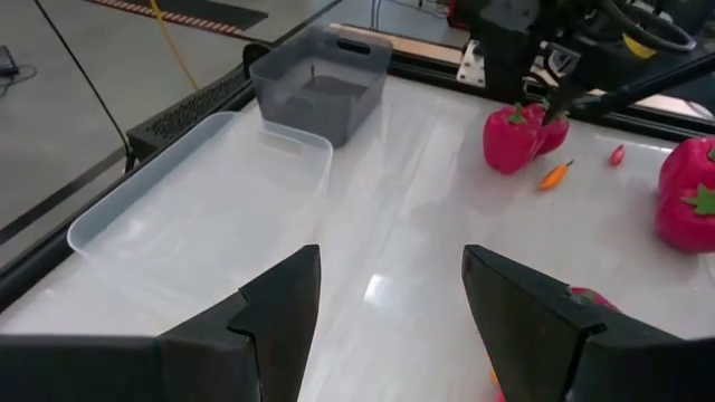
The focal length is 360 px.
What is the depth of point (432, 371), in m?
0.283
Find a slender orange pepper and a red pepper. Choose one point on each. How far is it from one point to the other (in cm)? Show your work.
Slender orange pepper: at (554, 176), depth ≈ 44.4 cm
Red pepper: at (509, 139), depth ≈ 42.7 cm
Gap across the image ≈ 7.6 cm
Depth gap = 44.4 - 42.7 = 1.7 cm
Total distance = √(gap across the image² + depth gap²) = √(7.6² + 1.7²) = 7.8 cm
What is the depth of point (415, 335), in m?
0.303
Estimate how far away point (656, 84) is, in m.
0.556
